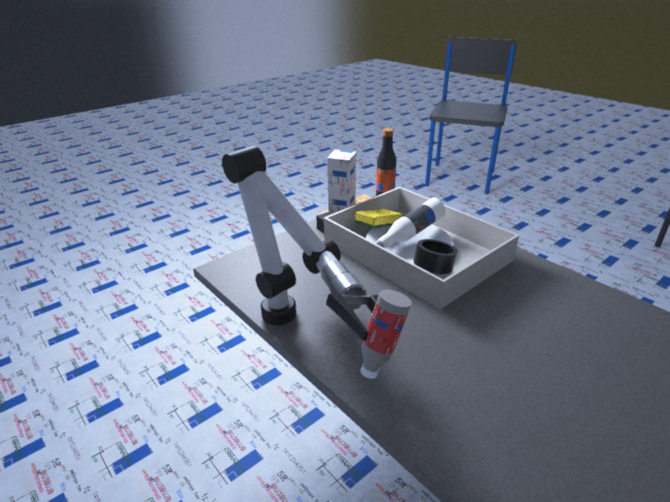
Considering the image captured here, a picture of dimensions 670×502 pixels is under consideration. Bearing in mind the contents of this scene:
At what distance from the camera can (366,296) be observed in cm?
90.4

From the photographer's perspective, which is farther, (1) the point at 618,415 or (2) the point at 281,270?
(2) the point at 281,270

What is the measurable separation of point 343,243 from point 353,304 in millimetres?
366

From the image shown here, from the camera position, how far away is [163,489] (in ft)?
4.438

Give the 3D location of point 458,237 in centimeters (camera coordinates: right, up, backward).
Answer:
(34.3, 3.8, -131.8)

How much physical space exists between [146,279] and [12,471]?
0.986 metres

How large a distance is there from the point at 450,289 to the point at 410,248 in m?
0.236

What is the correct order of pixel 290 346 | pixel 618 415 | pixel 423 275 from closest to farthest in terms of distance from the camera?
1. pixel 618 415
2. pixel 290 346
3. pixel 423 275

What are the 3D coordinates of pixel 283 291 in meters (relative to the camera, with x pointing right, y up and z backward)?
(-0.108, -0.085, -0.992)

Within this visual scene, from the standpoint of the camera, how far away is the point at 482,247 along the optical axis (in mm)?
1271

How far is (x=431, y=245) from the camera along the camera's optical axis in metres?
1.167

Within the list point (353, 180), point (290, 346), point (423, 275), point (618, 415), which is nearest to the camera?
point (618, 415)

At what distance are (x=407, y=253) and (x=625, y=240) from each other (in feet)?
6.014

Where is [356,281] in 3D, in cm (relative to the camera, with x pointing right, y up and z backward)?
(4.1, -5.8, -90.5)

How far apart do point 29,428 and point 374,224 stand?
4.254ft

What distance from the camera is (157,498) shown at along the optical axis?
1.330 meters

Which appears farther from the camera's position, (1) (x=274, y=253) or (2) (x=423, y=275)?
(2) (x=423, y=275)

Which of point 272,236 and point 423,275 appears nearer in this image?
point 272,236

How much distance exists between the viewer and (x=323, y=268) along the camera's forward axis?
0.972 m

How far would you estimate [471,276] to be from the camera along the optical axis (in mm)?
1094

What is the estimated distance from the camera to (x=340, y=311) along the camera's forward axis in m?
0.843

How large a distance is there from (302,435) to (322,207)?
162.0 centimetres

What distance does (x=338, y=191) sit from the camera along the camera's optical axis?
1363mm
